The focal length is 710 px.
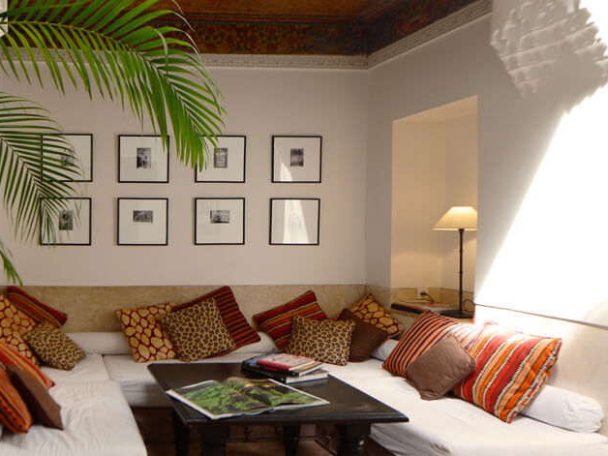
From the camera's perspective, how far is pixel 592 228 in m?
3.56

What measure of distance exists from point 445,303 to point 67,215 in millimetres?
3052

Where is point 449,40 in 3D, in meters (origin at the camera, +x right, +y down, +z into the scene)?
(0.99, -1.28, 4.87)

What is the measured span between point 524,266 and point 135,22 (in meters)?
2.70

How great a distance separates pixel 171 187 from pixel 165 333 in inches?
46.7

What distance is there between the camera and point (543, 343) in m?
3.67

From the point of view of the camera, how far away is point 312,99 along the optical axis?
19.4 ft

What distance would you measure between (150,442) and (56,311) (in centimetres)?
135

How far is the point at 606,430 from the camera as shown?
3.43m

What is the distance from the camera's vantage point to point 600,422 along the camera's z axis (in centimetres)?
345

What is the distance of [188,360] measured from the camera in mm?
5149

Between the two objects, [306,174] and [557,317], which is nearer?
[557,317]

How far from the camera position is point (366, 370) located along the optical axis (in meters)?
4.90

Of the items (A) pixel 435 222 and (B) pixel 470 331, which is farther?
(A) pixel 435 222

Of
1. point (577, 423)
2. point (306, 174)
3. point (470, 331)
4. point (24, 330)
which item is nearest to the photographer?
point (577, 423)

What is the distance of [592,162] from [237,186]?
297 cm

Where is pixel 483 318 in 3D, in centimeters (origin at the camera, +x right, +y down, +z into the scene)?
(110, 55, 437)

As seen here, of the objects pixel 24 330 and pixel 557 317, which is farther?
pixel 24 330

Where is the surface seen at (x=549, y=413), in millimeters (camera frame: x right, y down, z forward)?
(1206, 914, 3535)

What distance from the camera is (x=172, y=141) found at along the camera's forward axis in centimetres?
551

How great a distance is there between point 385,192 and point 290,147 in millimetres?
871

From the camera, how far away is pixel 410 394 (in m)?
4.15

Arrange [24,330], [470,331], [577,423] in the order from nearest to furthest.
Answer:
1. [577,423]
2. [470,331]
3. [24,330]
